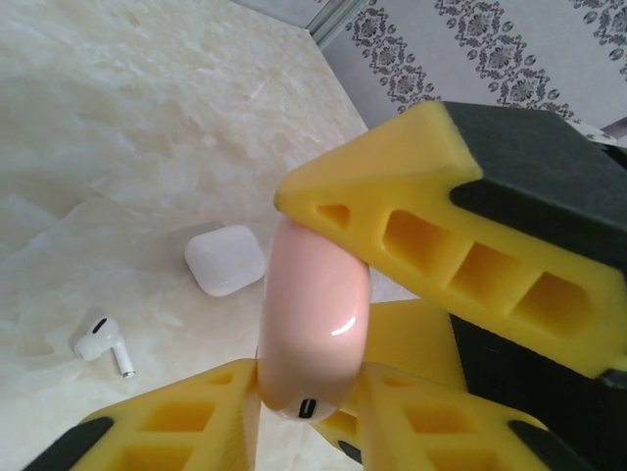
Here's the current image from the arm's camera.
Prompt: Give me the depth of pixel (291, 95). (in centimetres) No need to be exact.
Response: Looks like 49 cm.

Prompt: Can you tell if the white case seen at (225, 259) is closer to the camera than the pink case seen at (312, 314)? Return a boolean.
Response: false

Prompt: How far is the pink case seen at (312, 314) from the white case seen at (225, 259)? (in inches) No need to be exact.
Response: Straight line: 8 in.

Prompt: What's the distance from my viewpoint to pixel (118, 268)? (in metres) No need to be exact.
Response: Close to 0.22 m.

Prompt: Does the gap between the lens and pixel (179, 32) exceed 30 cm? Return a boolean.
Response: true

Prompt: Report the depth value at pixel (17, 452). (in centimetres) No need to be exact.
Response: I'd estimate 16 cm.

